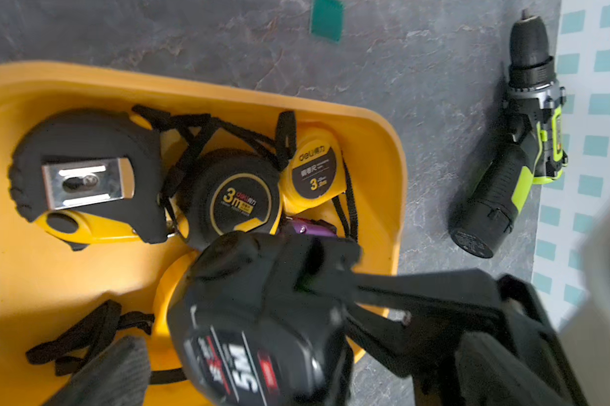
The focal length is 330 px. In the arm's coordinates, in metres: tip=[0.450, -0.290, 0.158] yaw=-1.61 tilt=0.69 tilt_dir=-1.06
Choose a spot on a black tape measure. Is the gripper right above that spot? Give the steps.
Black tape measure: at (245, 333)
Going straight down, the gripper lands at: (266, 328)
Error right in the image ~ -0.005 m
Error up in the image ~ -0.003 m
Image right, in the arm's axes = (cos(yaw), sin(yaw)) = (cos(-1.61), sin(-1.61)) = (-0.039, -0.999)
Image up, in the arm's axes = (-sin(yaw), cos(yaw)) = (0.999, -0.039)
Move = error right * image right + error up * image up = -0.005 * (-0.039, -0.999) + (-0.003) * (0.999, -0.039) = (-0.003, 0.005) m
Goal = tip + move = (0.450, -0.290) + (-0.003, 0.005) = (0.447, -0.285) m
Length of the move = sqrt((-0.003)**2 + 0.005**2) = 0.006 m
Lined up (within 0.02 m)? 0.006 < 0.02, so yes
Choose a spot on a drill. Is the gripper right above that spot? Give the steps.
Drill: at (522, 149)
Going straight down, the gripper lands at: (266, 328)
Error right in the image ~ 0.375 m
Error up in the image ~ 0.035 m
Image right, in the arm's axes = (cos(yaw), sin(yaw)) = (cos(-1.61), sin(-1.61)) = (-0.039, -0.999)
Image up, in the arm's axes = (-sin(yaw), cos(yaw)) = (0.999, -0.039)
Move = error right * image right + error up * image up = 0.375 * (-0.039, -0.999) + 0.035 * (0.999, -0.039) = (0.020, -0.376) m
Goal = tip + move = (0.450, -0.290) + (0.020, -0.376) = (0.470, -0.666) m
Length of the move = sqrt(0.020**2 + (-0.376)**2) = 0.377 m
Lined up (within 0.02 m)? 0.377 >= 0.02, so no
